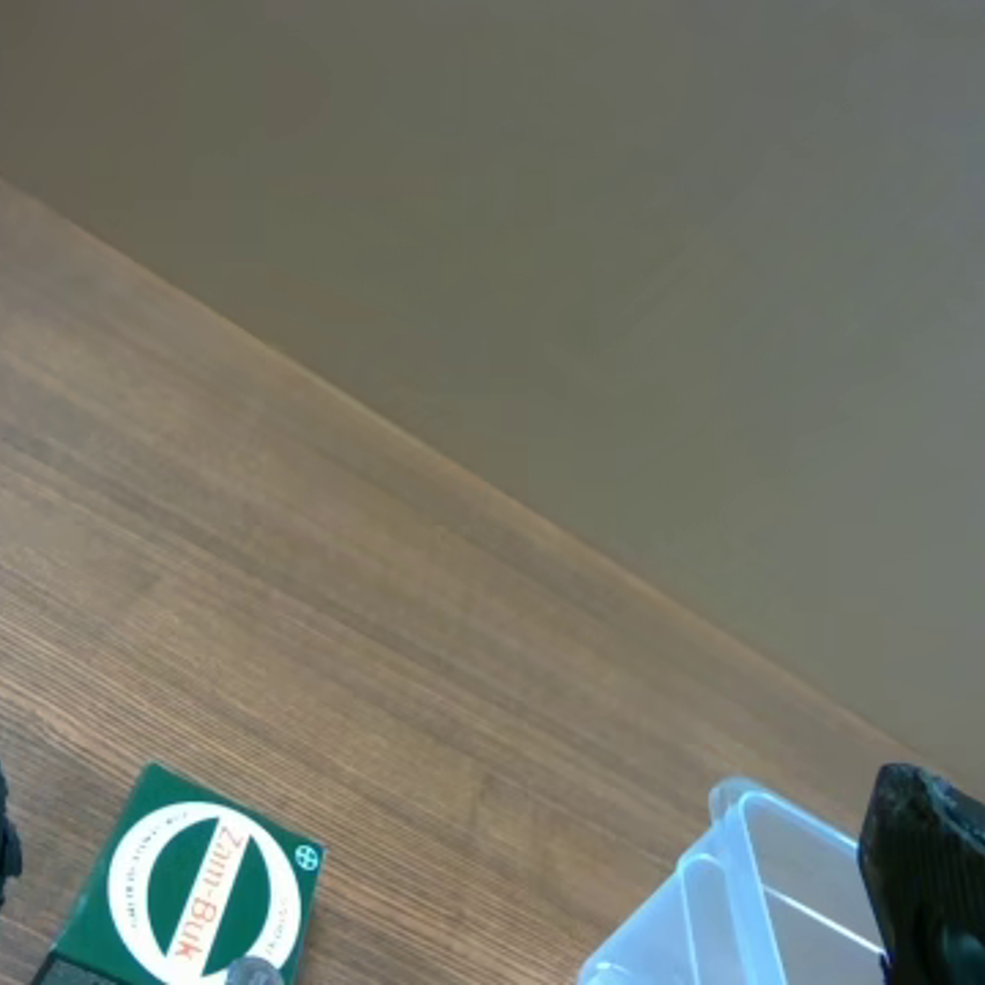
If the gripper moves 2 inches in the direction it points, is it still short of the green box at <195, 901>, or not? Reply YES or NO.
YES.
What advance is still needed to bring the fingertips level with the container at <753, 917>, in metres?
0.096 metres.
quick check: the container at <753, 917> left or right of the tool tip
Right.
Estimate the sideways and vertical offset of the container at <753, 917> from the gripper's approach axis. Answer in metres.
Right: 0.086 metres / down: 0.139 metres.
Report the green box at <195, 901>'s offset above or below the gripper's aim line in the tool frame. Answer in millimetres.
Down: 128 millimetres.
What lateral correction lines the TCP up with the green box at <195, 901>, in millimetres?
Left: 65 millimetres.
